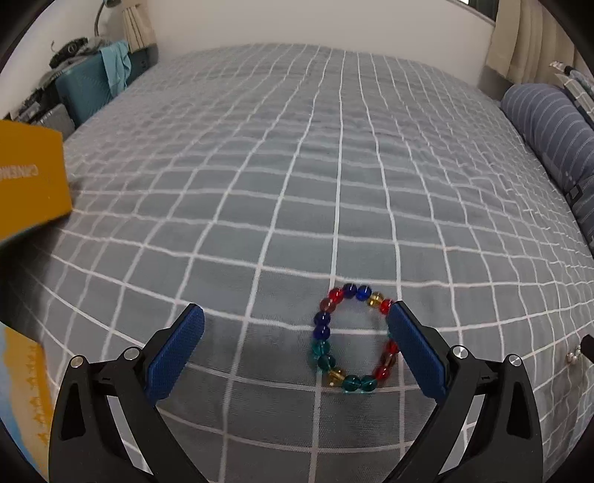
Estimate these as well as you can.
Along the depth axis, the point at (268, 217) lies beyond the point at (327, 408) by 83mm.
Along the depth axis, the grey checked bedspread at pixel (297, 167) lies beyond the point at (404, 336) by 137mm.
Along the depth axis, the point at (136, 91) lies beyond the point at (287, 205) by 320mm.
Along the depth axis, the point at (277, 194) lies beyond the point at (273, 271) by 47mm.
